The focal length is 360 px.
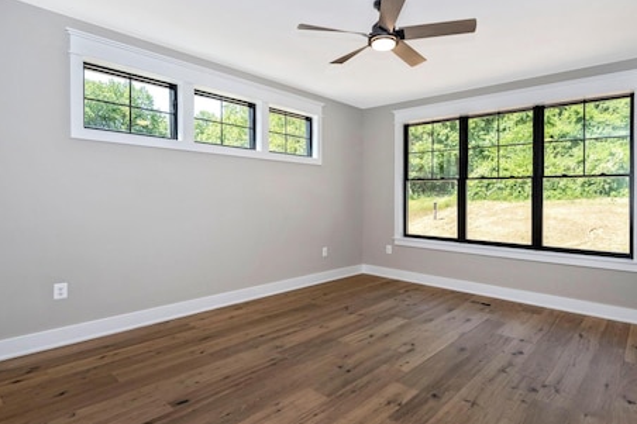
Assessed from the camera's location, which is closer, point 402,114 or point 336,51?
point 336,51

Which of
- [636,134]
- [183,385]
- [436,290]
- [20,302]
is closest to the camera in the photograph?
[183,385]

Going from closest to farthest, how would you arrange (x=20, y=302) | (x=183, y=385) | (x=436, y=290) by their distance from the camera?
1. (x=183, y=385)
2. (x=20, y=302)
3. (x=436, y=290)

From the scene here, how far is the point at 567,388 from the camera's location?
2.30m

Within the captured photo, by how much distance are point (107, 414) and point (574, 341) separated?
3.52m

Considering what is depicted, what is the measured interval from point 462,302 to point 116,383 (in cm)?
349

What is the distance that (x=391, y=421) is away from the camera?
198 cm

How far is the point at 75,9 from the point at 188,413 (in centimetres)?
306

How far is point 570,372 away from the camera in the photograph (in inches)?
98.3

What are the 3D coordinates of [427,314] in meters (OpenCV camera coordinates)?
(1.16, 1.08, 3.73)

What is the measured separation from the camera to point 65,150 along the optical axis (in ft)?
9.77

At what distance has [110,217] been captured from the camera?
10.6ft

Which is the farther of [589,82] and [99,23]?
[589,82]

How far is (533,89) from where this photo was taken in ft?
13.1

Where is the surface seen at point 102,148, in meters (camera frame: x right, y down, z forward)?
(-1.86, -0.55, 3.16)

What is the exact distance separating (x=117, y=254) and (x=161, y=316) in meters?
0.74

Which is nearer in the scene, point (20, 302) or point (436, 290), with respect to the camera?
point (20, 302)

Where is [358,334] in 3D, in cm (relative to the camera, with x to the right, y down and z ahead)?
(37, 110, 322)

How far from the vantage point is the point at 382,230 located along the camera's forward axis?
5.51 m

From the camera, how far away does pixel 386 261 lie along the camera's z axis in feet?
17.9

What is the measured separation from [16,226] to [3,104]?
0.90m

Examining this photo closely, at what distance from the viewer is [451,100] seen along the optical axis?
4687mm

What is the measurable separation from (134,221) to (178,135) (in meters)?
0.95
